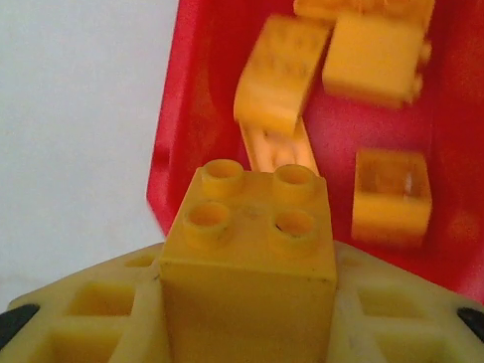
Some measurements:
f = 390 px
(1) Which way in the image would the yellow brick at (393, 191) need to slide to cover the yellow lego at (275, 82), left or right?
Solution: Left.
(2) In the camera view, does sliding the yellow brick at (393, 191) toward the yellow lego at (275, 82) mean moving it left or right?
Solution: Left.
